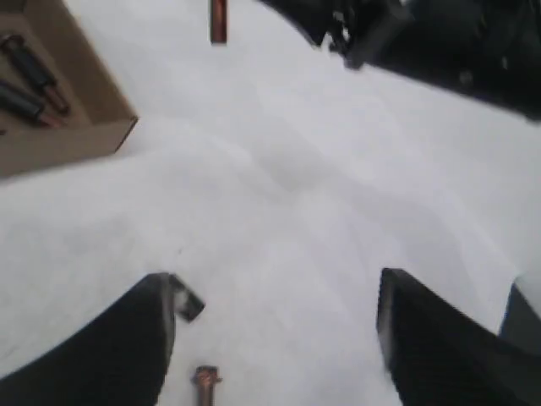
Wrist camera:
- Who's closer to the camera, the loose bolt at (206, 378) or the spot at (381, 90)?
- The loose bolt at (206, 378).
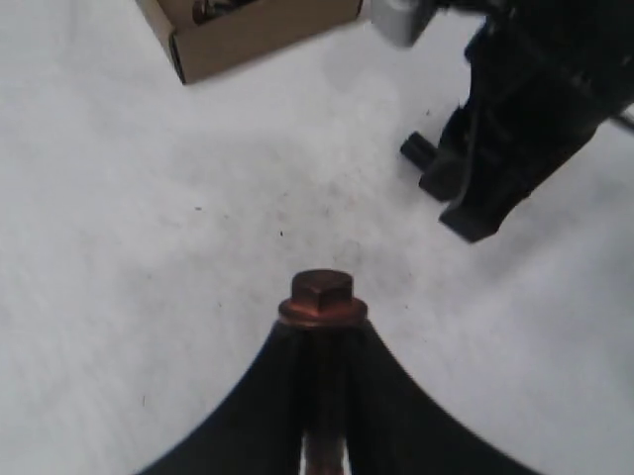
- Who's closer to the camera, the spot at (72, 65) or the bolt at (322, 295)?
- The bolt at (322, 295).
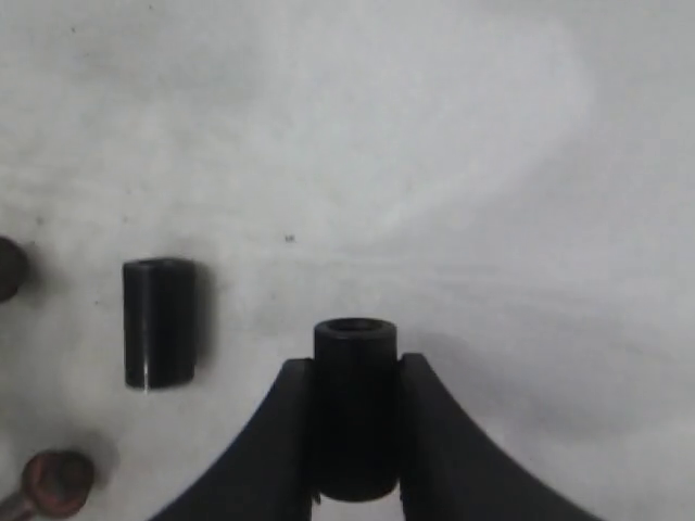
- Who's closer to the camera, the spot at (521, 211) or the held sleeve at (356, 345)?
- The held sleeve at (356, 345).
